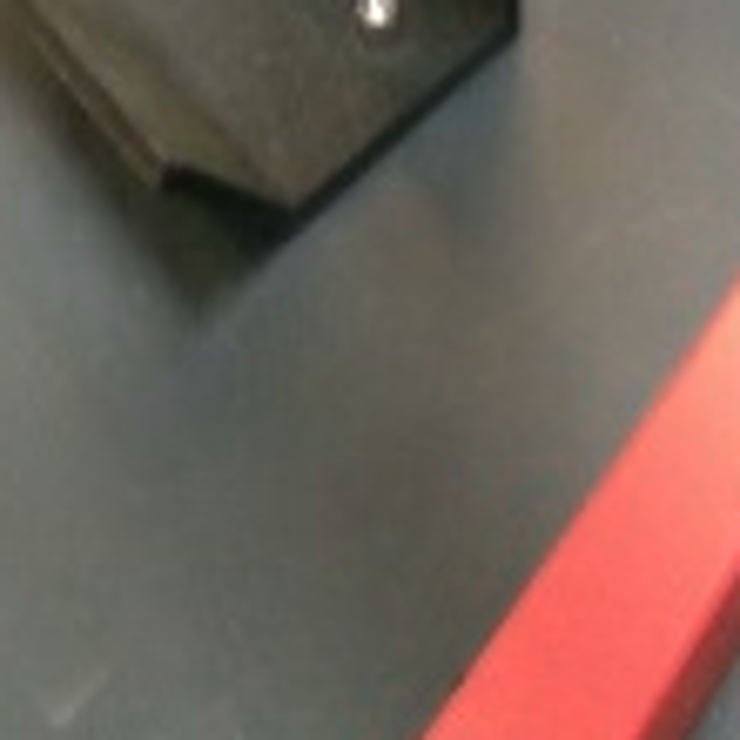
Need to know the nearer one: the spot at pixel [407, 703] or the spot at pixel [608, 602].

spot at pixel [608, 602]

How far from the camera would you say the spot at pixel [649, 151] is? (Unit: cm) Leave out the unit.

25.7

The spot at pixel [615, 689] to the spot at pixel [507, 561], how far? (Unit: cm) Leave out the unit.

5.8

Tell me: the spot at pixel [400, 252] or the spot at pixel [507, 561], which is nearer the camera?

spot at pixel [507, 561]

